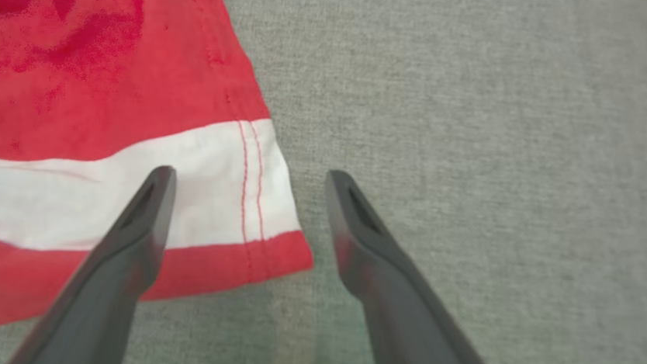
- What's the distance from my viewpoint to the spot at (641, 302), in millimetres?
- Approximately 130 millimetres
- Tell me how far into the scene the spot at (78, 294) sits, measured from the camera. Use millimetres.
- Approximately 62 millimetres
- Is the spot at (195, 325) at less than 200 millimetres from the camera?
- Yes
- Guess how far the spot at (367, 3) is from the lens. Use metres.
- Approximately 0.15 metres
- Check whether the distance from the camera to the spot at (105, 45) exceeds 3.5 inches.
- Yes
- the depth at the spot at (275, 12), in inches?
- Approximately 6 inches
